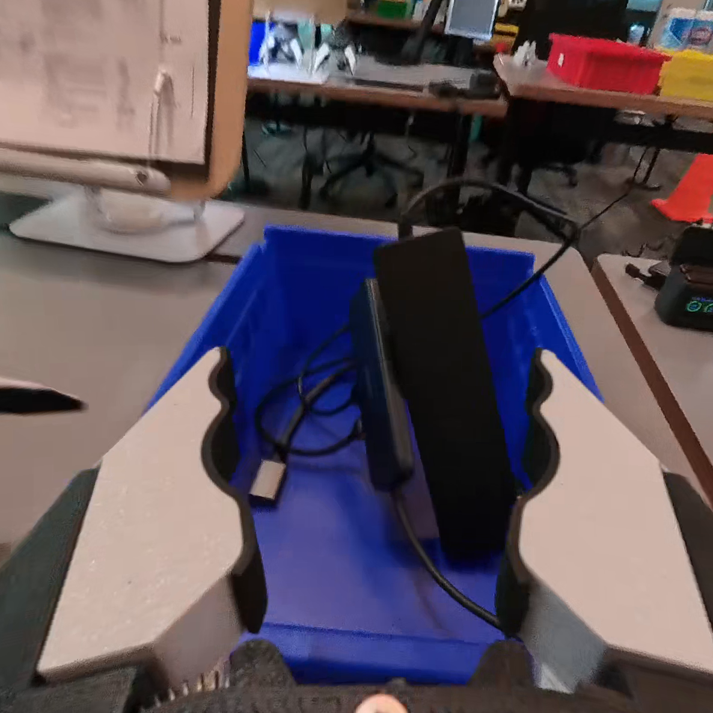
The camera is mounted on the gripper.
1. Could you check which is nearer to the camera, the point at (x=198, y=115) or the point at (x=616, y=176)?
the point at (x=198, y=115)
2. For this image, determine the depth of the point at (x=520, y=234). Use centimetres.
252.9 centimeters
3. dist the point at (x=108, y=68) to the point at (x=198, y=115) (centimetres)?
8.7 centimeters
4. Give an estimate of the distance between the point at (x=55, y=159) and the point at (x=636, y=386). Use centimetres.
55.6 centimeters
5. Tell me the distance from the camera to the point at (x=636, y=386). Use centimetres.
41.7 centimeters
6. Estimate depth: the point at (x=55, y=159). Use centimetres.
46.2 centimeters
